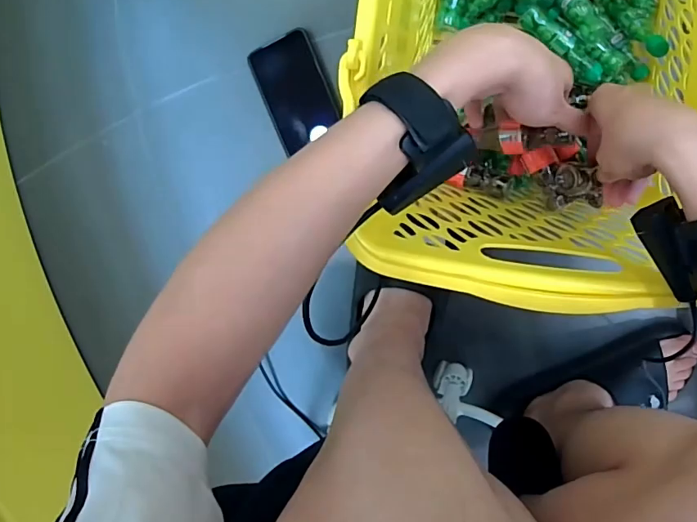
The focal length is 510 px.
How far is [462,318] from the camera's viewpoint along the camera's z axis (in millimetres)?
600

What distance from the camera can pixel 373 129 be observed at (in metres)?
0.242

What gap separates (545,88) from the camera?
0.271m

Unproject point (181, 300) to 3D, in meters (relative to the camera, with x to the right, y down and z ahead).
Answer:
(-0.079, 0.017, 0.227)

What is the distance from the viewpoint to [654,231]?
28.8 centimetres

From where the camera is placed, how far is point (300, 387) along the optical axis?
695mm

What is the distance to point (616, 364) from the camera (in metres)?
0.544

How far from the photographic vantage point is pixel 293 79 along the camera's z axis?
532 mm

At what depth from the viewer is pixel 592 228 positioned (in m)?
0.399

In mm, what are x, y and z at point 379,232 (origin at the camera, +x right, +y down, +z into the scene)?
(23, -21, 368)

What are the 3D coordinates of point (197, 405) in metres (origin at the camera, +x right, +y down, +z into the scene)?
(-0.078, 0.070, 0.237)

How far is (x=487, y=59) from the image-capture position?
0.799 ft
